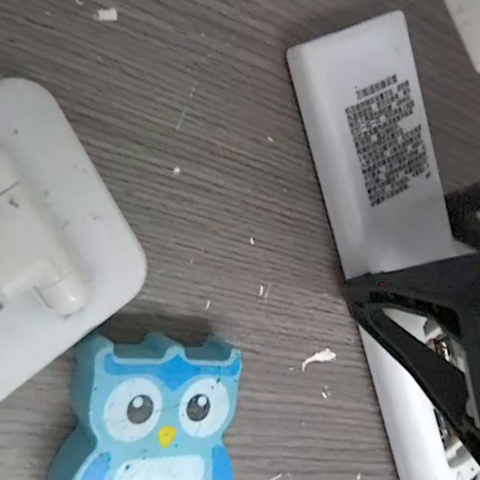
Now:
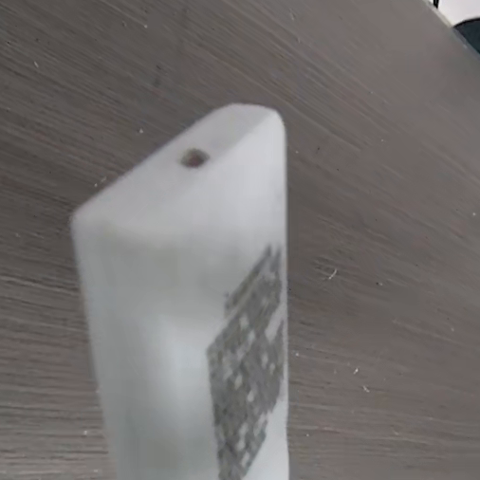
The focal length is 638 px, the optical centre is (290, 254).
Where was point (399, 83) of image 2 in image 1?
out of view
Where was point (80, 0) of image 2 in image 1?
out of view
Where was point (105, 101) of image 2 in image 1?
out of view
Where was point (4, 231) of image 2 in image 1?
out of view
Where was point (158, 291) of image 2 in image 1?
moved
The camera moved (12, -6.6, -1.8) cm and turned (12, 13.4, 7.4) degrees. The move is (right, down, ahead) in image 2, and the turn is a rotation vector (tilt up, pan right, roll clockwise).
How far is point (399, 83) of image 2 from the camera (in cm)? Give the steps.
Match in image 1: out of view, so can't triangulate
Depth ≈ 60.7 cm
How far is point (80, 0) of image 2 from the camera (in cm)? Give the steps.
Match in image 1: out of view, so can't triangulate
Depth ≈ 35.3 cm
